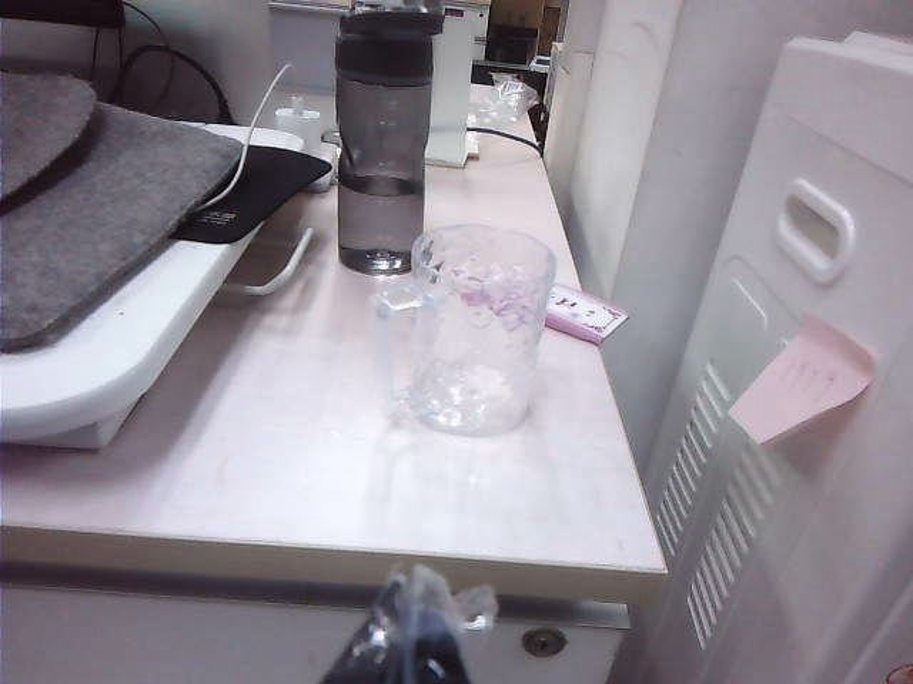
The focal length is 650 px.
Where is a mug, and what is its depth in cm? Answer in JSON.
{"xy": [478, 327], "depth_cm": 34.5}
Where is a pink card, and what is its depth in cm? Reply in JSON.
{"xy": [587, 315], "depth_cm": 48.6}
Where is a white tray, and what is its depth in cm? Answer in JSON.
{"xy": [154, 317], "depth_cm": 34.4}
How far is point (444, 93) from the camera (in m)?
0.782
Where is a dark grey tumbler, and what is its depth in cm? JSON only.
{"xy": [383, 141], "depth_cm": 49.2}
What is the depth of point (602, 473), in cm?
35.2
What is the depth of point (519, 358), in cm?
36.4
